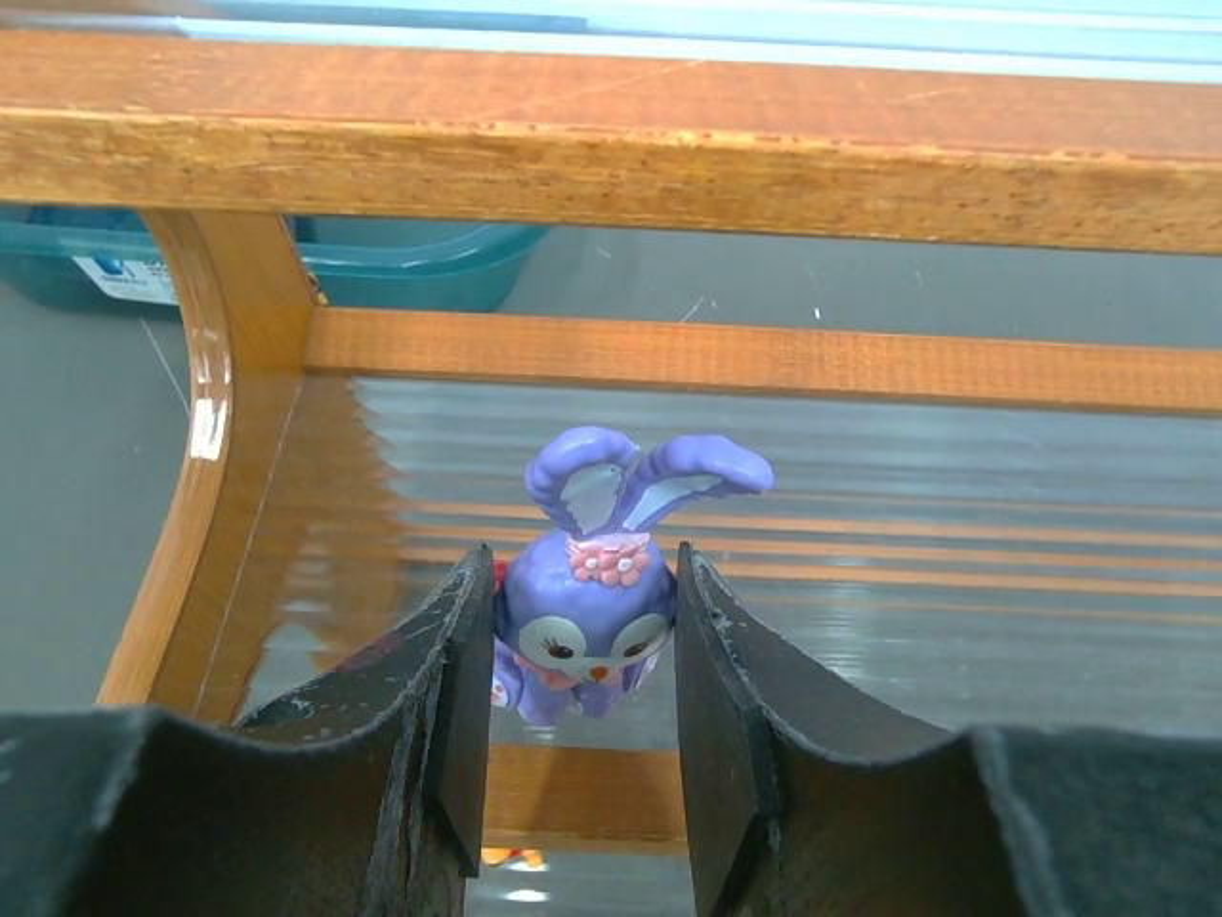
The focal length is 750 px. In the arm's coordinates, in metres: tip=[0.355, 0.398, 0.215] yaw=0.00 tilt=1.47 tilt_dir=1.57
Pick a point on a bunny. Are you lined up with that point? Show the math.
Bunny: at (587, 593)
Spot straight below the gripper: (592, 566)
Error right in the picture ≈ -0.001 m
Error up in the picture ≈ -0.012 m
Picture right, in the arm's axes = (cos(yaw), sin(yaw)) = (cos(0.00), sin(0.00)) = (1.000, 0.000)
Picture up, in the arm's axes = (-sin(yaw), cos(yaw)) = (0.000, 1.000)
Move = error right · picture right + error up · picture up = -0.001 · (1.000, 0.000) + (-0.012) · (0.000, 1.000) = (-0.001, -0.012) m
Target = tip + move = (0.355, 0.398) + (-0.001, -0.012) = (0.354, 0.386) m
Distance to move = √((-0.001)² + (-0.012)²) = 0.012 m
Lined up (within 0.02 m)? 0.012 < 0.02, so yes
